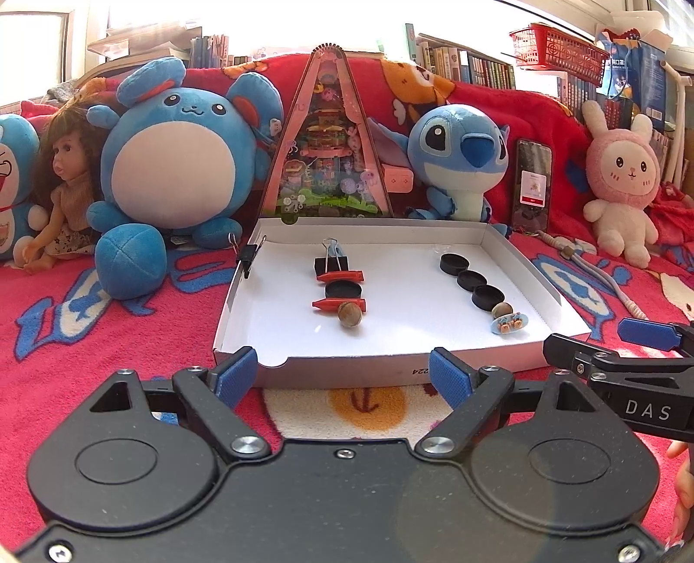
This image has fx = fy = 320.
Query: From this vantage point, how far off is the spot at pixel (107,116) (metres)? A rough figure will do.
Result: 0.27 metres
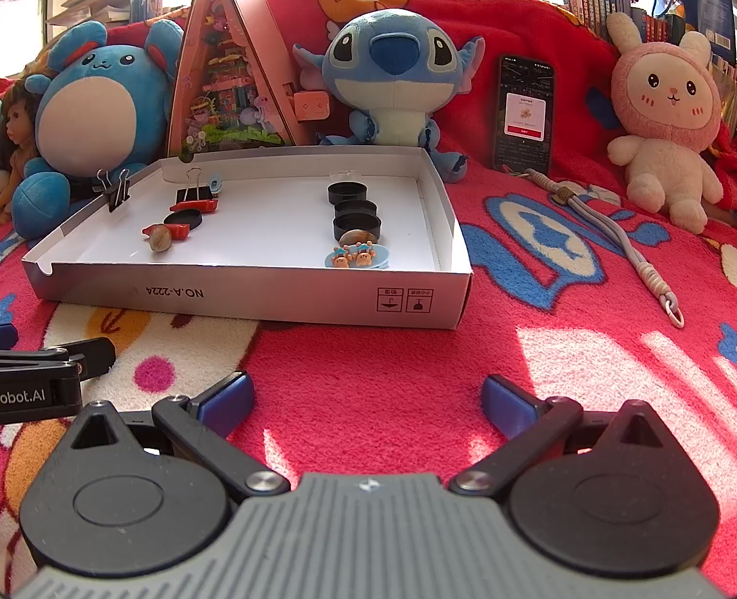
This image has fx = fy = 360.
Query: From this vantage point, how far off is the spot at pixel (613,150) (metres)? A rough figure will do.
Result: 0.36 metres
